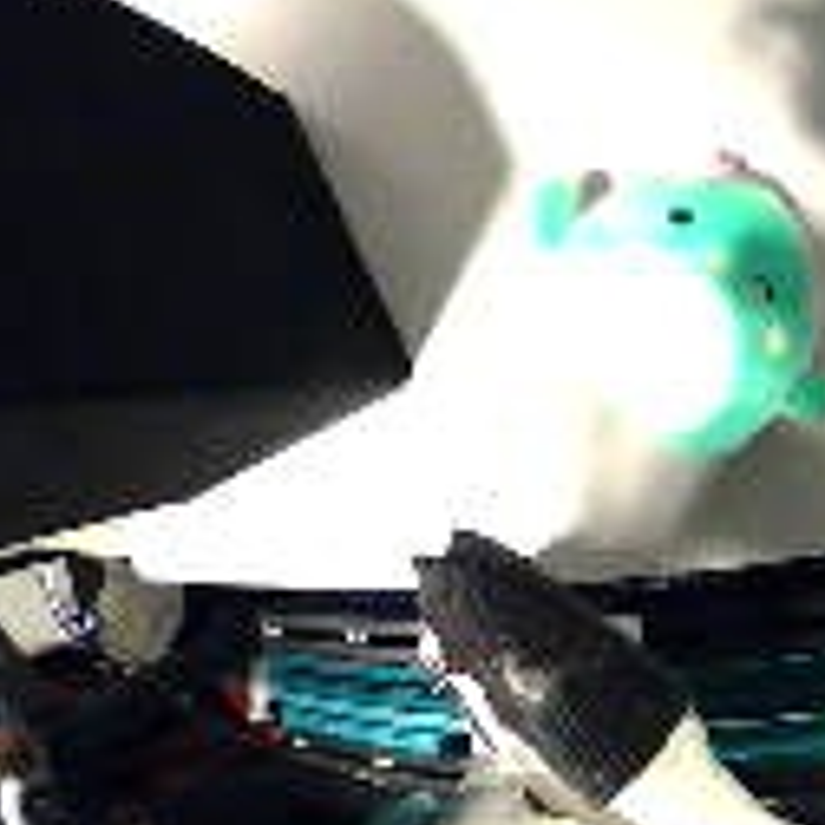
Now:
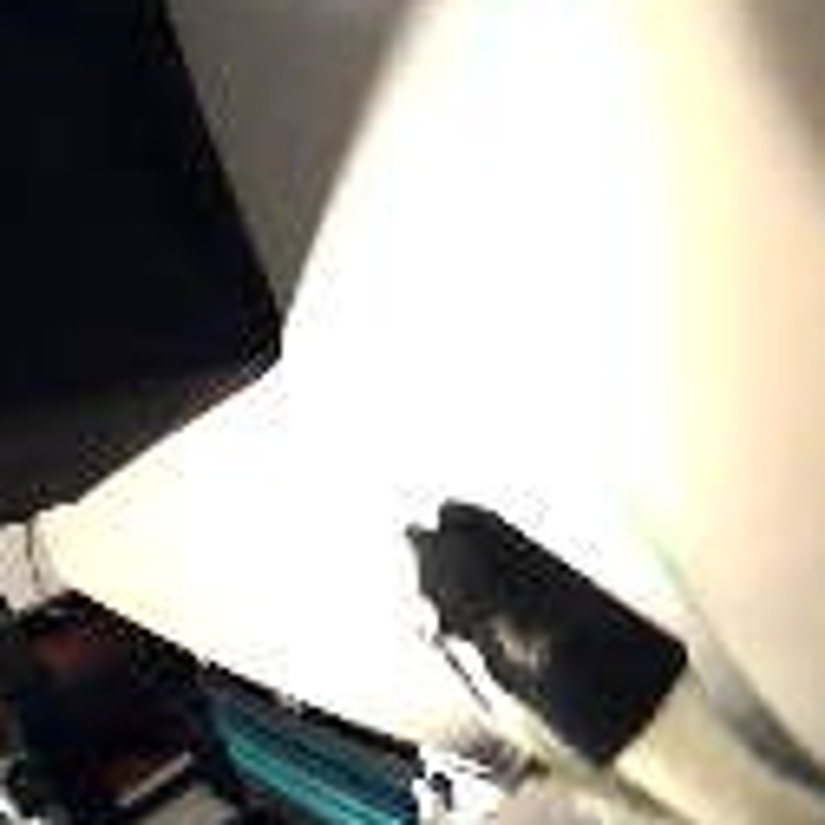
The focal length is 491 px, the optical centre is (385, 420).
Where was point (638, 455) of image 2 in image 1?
[572, 407]
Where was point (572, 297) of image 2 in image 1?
[545, 351]
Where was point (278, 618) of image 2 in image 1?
[388, 534]
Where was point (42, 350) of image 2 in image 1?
[345, 362]
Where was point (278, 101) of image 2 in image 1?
[410, 260]
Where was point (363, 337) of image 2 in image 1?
[455, 370]
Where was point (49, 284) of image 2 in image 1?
[341, 335]
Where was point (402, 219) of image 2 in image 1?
[475, 321]
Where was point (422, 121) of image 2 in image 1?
[484, 281]
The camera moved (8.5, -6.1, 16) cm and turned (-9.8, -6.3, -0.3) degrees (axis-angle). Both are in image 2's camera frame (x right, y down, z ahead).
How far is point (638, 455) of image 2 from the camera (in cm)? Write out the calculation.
Same point in image 1: (572, 407)
Lens distortion: too large to triangulate
Depth ~ 9.9 cm
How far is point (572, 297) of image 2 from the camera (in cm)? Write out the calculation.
Same point in image 1: (545, 351)
Lens distortion: too large to triangulate
Depth ~ 10.0 cm
